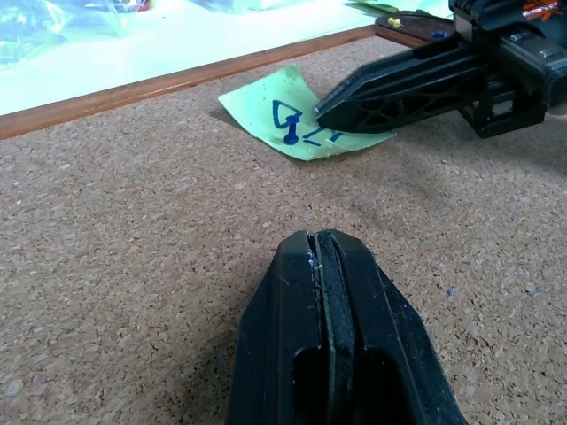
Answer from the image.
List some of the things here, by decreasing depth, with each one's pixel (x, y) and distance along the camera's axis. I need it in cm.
- green sticky note: [263, 107], 18.6 cm
- blue push pin: [291, 138], 16.6 cm
- cork board: [136, 239], 11.7 cm

